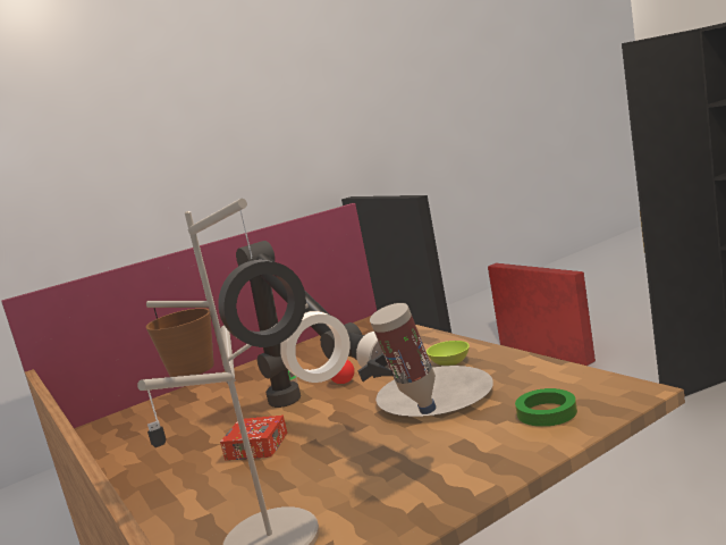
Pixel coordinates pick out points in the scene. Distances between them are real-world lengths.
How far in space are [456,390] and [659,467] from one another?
4.199ft

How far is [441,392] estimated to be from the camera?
1460mm

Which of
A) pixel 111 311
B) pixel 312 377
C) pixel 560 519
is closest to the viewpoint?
pixel 312 377

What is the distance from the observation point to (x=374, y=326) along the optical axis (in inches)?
44.20

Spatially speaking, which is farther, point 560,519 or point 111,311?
point 560,519

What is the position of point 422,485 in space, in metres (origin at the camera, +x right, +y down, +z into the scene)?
(0.097, 0.345, 1.126)

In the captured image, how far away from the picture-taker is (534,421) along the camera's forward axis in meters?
1.242

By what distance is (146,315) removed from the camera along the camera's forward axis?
176.7cm

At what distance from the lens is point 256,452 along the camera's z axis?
1336 millimetres

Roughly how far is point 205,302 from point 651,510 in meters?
1.755

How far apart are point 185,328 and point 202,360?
0.182 feet

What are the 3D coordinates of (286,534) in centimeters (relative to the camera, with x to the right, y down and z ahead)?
(-11.5, 39.3, 104.2)

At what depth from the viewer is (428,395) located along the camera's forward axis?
1.169 m

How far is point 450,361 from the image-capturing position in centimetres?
157.8

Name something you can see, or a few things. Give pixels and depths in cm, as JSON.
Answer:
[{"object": "plate", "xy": [446, 394], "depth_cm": 144.4}, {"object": "bowl", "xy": [448, 350], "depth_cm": 165.9}]

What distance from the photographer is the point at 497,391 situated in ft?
4.660

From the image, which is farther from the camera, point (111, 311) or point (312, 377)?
point (111, 311)

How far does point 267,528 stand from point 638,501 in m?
1.573
